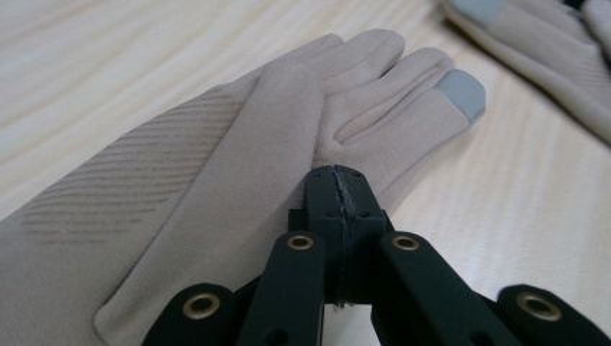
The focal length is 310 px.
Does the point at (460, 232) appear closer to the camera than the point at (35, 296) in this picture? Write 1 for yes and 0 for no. 0
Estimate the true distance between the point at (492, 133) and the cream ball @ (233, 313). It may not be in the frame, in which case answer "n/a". n/a
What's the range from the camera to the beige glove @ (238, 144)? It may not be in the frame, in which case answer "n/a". ~0.103 meters.
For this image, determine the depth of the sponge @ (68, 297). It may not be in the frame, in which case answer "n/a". n/a
